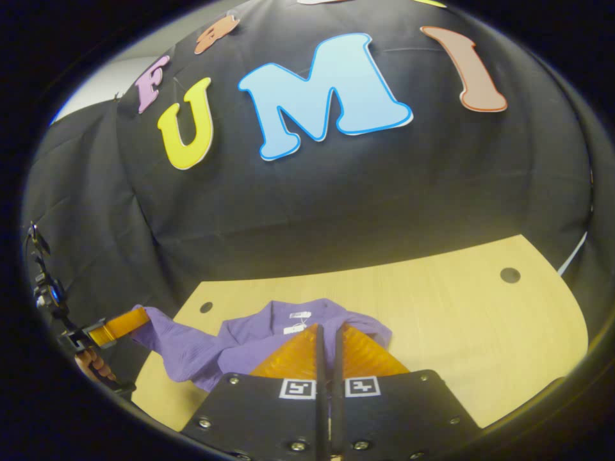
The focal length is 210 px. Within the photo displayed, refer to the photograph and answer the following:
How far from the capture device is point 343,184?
17.09 inches

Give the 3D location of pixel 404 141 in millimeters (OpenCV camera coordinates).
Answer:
(190, -207, 344)

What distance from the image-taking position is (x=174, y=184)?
0.60 m

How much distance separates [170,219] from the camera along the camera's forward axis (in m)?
0.68

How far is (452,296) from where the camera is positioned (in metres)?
0.32

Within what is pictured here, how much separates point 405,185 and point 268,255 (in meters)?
0.44

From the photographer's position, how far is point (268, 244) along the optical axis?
587 mm

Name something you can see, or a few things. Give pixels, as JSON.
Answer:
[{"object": "shirt", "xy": [204, 349]}]

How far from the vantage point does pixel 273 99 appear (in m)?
0.38

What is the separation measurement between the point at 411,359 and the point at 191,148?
79.9cm

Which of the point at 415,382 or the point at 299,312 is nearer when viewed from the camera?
the point at 415,382

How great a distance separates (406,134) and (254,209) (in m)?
0.42

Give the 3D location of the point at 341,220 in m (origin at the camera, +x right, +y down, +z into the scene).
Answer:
(0.079, -0.027, 0.480)

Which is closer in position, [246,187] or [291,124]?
[291,124]

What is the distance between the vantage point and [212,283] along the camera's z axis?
679mm

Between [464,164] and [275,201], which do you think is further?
[275,201]

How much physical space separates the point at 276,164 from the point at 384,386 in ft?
1.59

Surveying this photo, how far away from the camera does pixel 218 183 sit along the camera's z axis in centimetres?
54.2
